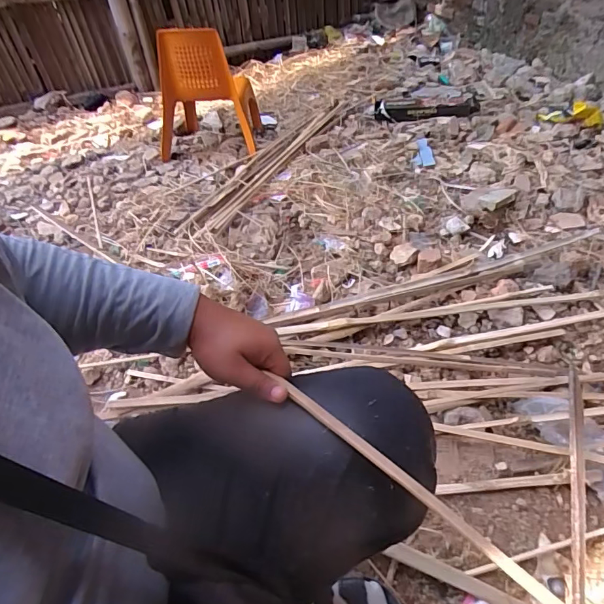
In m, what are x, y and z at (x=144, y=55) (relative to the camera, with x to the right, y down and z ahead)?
(-0.707, -1.102, 2.013)

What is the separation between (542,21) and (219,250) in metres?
1.78

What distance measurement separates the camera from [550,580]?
26.54 inches

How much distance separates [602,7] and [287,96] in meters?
1.25

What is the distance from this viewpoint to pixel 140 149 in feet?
5.55

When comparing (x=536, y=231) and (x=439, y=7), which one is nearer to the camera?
(x=536, y=231)

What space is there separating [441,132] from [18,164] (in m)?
1.56

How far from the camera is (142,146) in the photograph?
5.627 feet

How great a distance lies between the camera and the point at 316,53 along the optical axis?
6.993ft

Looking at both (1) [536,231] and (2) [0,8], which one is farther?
(2) [0,8]

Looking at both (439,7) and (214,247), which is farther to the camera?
(439,7)

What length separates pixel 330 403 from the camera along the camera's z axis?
441mm

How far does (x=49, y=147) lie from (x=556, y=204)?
5.895 feet

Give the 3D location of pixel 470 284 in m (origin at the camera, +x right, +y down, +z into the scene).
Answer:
(0.394, -0.042, 1.054)

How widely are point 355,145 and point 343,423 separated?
137.0 centimetres

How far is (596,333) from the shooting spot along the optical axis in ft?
3.22

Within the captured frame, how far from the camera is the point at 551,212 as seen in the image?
1302 millimetres

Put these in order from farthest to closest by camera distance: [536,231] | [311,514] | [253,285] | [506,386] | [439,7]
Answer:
[439,7] > [536,231] > [253,285] > [506,386] > [311,514]

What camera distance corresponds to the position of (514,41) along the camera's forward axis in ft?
6.55

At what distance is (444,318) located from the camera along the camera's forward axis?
1.02m

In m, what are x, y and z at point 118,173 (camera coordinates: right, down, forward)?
(-0.637, -0.446, 1.563)

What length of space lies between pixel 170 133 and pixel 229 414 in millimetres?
1421

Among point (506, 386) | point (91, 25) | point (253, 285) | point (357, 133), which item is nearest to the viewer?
point (506, 386)
